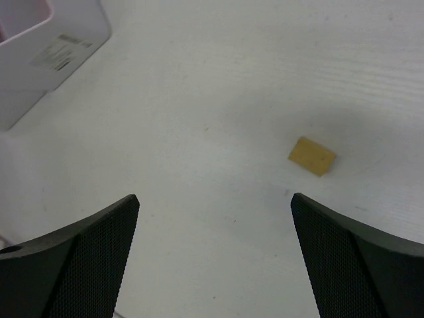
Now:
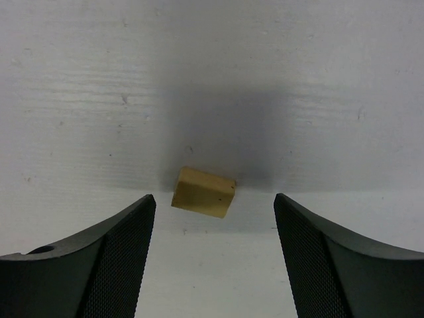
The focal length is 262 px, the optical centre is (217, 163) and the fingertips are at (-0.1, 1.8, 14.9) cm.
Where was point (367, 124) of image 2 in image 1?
out of view
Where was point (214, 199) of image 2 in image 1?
[318, 159]
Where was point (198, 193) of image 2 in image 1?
[308, 152]
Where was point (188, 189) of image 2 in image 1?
[301, 149]
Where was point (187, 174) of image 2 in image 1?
[303, 140]
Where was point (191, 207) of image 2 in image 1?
[300, 163]
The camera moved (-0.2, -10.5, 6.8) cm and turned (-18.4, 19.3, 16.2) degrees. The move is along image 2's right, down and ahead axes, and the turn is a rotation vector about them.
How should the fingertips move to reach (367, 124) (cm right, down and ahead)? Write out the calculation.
In image 1: out of view, so can't triangulate
Depth by eye ≈ 13.1 cm
Right of the camera = (x - centre x) × depth / focal length = (367 - 217) × 13.1 / 262 = 7.5 cm
Down from the camera = (y - centre y) × depth / focal length = (124 - 163) × 13.1 / 262 = -1.9 cm
Offset = (right, down, depth) - fingertips = (7.5, -1.9, 13.1) - (-0.1, 1.8, 14.9) = (7.6, -3.7, -1.8) cm
Would the fingertips close on that exact spot? no
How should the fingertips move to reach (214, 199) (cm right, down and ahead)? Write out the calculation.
In image 1: (318, 159)
Lens distortion: small
Without the rotation = (318, 159) rotated by (18.4, -19.3, -16.2) degrees = (212, 59)
Parallax in y = 59 - 199 = -140 px
Pixels from centre = 59 - 163 = -104 px
Depth = (focal length × move down - pixels from centre × move ahead) / parallax = (262 × (-10.5) - (-104) × 6.8) / (-140) = (-2751 - (-707.2)) / (-140) = -2043.8 / (-140) = 14.6 cm
Right of the camera = (x - centre x) × depth / focal length = (214 - 217) × 14.6 / 262 = -0.2 cm
Down from the camera = (y - centre y) × depth / focal length = (199 - 163) × 14.6 / 262 = 2.0 cm
Offset = (right, down, depth) - fingertips = (-0.2, 2.0, 14.6) - (-0.1, 1.8, 14.9) = (-0.1, 0.2, -0.3) cm
Would the fingertips close on that exact spot? yes
